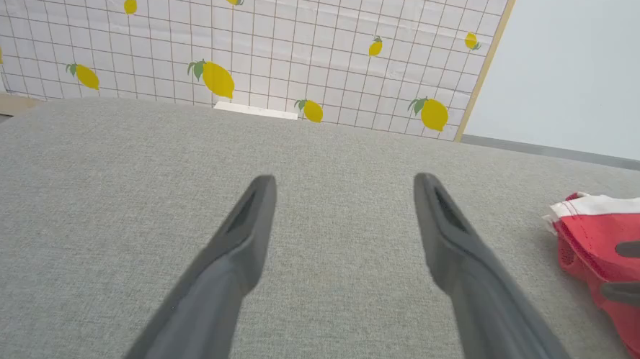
i need the depth for pixel (262, 162)
a) 65.1 centimetres
b) 8.9 centimetres
c) 17.3 centimetres
d) 33.6 centimetres
d
Say which is nearer to the lens: pixel (71, 157) or pixel (460, 182).
a) pixel (71, 157)
b) pixel (460, 182)
a
what depth is pixel (107, 21) at
a) 23.9 centimetres
b) 81.4 centimetres
c) 44.1 centimetres
d) 150.4 centimetres
b
How far is pixel (107, 21) to pixel (378, 263)?
a) 176.2 centimetres
b) 89.8 centimetres
c) 45.7 centimetres
b
